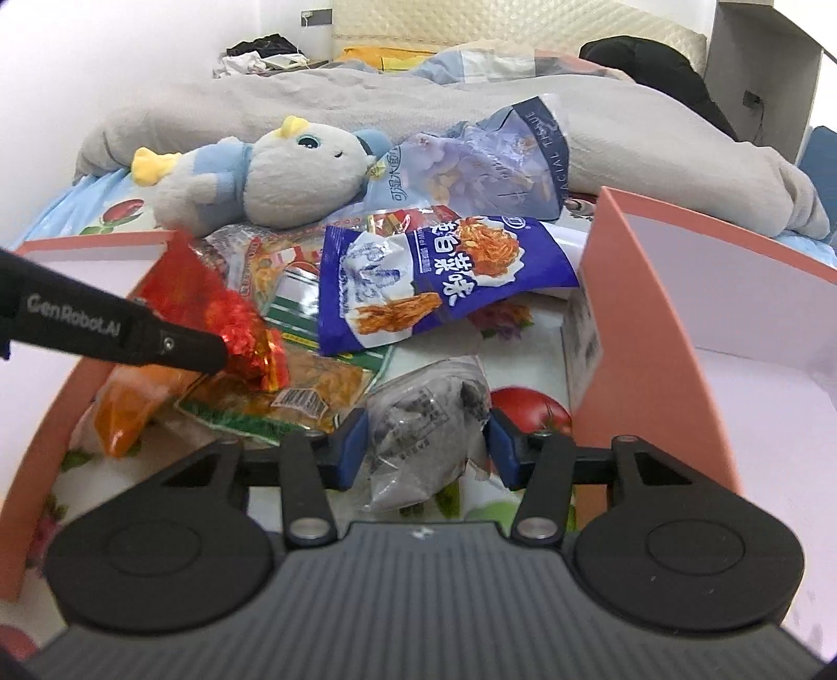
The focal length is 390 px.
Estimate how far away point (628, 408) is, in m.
0.144
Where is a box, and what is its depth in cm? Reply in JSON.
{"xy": [701, 329], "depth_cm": 26.8}
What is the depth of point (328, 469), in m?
0.091
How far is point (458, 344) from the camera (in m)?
0.271
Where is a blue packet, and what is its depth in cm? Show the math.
Pixel: (385, 289)
Edges: (320, 291), (575, 275)
Apparent size = √((575 − 320)² + (291 − 275)²) = 256 px
Real size ≈ 18.1 cm
Depth = focal length × real size ÷ apparent size = 390 × 18.1 ÷ 256 = 27.6 cm
